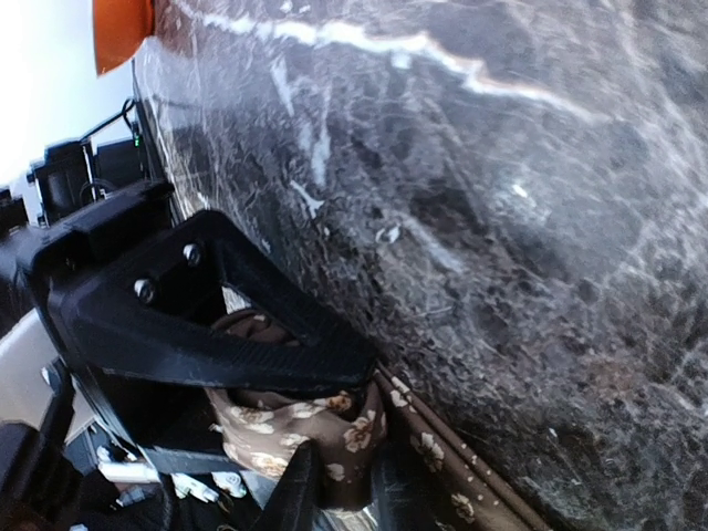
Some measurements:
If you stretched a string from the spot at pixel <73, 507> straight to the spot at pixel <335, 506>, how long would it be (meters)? 0.081 m
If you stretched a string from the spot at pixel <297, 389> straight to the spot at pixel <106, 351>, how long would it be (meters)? 0.051 m
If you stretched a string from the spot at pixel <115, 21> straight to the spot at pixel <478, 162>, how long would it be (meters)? 0.329 m
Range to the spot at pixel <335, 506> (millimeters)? 87 mm
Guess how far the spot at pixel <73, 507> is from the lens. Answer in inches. 3.1 in
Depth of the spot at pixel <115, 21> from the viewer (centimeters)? 22.9 cm
